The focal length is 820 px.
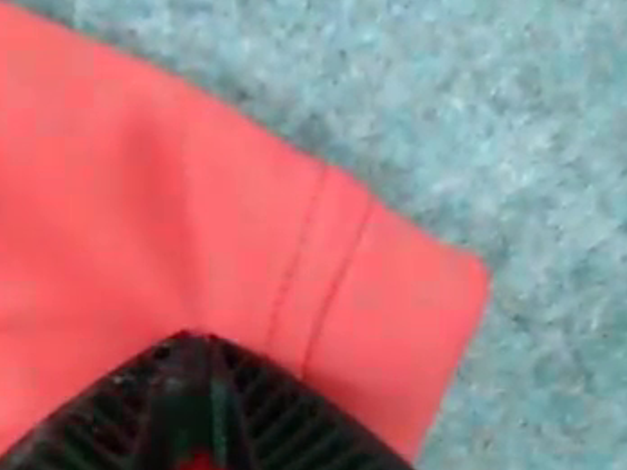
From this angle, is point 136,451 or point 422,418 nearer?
point 136,451

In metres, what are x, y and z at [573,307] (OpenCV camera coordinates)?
(0.041, 0.012, 0.134)

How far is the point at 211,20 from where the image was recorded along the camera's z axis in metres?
0.111

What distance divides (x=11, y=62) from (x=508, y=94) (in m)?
0.069

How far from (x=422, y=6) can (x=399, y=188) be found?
0.085ft

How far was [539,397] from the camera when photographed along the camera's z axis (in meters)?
0.138

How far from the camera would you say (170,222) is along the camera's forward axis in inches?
4.53

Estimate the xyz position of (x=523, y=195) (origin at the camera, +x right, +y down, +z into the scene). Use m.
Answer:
(0.032, -0.006, 0.127)

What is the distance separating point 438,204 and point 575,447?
0.169ft

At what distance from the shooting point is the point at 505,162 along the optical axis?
124 mm

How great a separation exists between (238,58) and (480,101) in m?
0.036

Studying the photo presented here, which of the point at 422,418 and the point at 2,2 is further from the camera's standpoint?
the point at 422,418

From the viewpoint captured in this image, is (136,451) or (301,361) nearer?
(136,451)

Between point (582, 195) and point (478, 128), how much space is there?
0.020 meters

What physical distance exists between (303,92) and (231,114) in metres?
0.011

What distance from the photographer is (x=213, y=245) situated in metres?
0.117

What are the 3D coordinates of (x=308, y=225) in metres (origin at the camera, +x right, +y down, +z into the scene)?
(-0.001, -0.001, 0.117)

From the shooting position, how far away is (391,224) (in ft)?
0.397

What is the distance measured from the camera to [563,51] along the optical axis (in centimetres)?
12.1

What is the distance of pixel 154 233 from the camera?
11.5 centimetres

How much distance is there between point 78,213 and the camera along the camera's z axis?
11.1 cm
